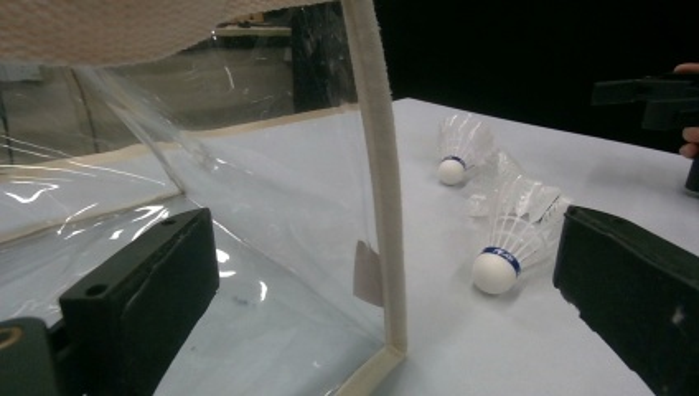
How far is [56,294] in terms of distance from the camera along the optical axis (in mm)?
210

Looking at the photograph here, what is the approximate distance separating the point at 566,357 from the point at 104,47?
22.8cm

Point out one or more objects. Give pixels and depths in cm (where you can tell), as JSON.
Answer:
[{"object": "shuttlecock", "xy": [506, 248], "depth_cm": 22.3}, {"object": "clear plastic bag", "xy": [271, 198]}, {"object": "white table", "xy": [592, 174], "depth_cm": 40.8}]

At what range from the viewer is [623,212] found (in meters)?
0.328

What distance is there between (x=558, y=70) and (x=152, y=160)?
0.728 meters

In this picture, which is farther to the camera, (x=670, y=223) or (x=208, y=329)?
(x=670, y=223)

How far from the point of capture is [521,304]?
21.7 cm

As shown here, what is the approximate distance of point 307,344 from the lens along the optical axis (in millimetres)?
186

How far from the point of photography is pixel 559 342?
19.2 centimetres

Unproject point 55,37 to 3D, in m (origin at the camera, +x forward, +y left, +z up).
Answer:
(0.071, 0.059, 0.032)

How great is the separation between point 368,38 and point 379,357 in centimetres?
13.6

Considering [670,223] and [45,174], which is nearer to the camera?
[670,223]

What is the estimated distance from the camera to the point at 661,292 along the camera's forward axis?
2.53 inches

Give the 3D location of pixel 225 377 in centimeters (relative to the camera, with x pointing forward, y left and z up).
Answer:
(16.8, 5.9, -8.5)

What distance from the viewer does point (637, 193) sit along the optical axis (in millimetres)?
363

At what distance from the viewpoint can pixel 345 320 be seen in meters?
0.199

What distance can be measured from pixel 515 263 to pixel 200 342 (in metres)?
0.183
